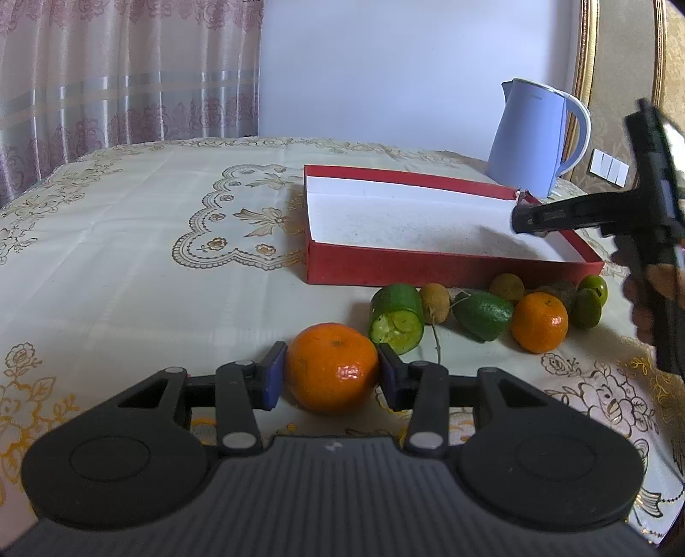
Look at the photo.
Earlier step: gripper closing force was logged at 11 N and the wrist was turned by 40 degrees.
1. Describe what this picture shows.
A black gripper holds an orange citrus fruit over a table with a patterned cloth, where more fruit and a cut green vegetable lie in front of a red-sided tray with a white inside, with a pitcher behind and a hand holding a black device at the right.
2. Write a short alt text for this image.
A black gripper grasps an orange fruit above a table with a patterned cloth, a tray and assorted produce.
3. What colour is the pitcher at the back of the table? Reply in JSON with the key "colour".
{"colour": "light blue"}
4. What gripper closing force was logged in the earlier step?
The logged gripper closing force was 11 N.
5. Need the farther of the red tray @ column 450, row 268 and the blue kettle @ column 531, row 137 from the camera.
blue kettle
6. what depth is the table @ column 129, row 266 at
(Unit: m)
0.220
